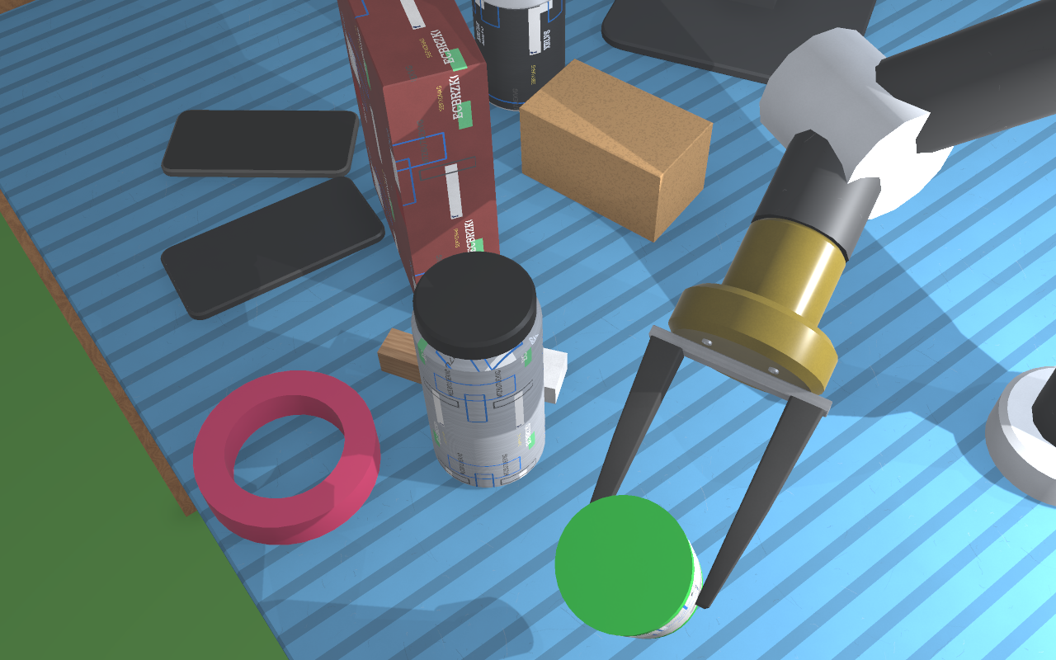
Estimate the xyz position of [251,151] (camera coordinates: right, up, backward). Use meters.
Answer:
(-0.224, 0.144, -0.859)

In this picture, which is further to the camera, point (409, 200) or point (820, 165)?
point (409, 200)

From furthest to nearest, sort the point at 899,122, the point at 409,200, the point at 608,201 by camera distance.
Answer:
1. the point at 608,201
2. the point at 409,200
3. the point at 899,122

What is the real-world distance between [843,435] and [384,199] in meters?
0.37

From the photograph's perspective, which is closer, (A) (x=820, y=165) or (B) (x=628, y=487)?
(A) (x=820, y=165)

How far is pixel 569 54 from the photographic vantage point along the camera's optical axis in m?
0.94

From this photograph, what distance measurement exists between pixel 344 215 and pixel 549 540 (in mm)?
310

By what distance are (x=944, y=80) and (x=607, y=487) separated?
0.25m

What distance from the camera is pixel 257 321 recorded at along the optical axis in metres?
0.76

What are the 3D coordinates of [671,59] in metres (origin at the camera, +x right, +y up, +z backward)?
(0.124, 0.234, -0.921)

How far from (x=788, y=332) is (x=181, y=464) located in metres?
0.41

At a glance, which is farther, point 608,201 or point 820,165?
point 608,201

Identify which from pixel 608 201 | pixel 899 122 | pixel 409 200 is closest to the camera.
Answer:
pixel 899 122

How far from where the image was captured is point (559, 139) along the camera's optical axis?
2.584 feet

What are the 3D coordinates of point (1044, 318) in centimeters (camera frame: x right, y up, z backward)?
(36.4, 0.8, -74.8)

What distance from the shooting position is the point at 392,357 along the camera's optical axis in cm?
71.5

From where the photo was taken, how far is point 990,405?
705 millimetres

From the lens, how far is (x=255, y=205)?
834 mm

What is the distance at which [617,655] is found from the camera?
610mm

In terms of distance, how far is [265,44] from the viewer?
954 millimetres

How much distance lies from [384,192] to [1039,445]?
0.47 m

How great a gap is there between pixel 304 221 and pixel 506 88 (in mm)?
199

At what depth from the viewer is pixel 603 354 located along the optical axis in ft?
2.42
